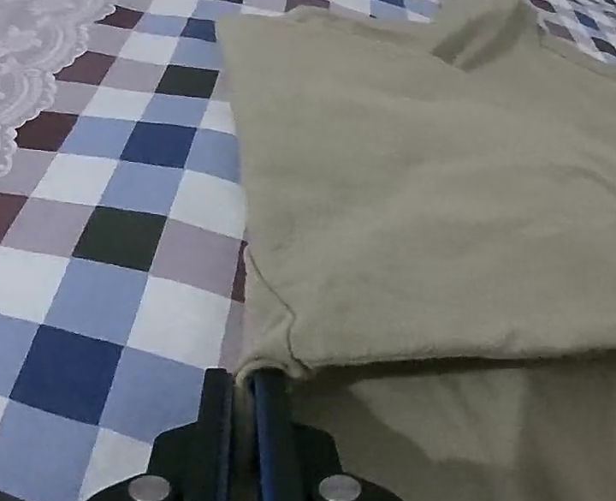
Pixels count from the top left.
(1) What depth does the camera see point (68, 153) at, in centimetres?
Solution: That's 17.7 cm.
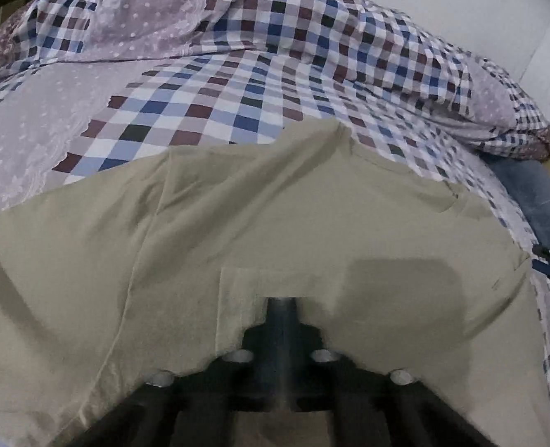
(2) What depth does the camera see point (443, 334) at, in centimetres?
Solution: That's 13.7 cm.
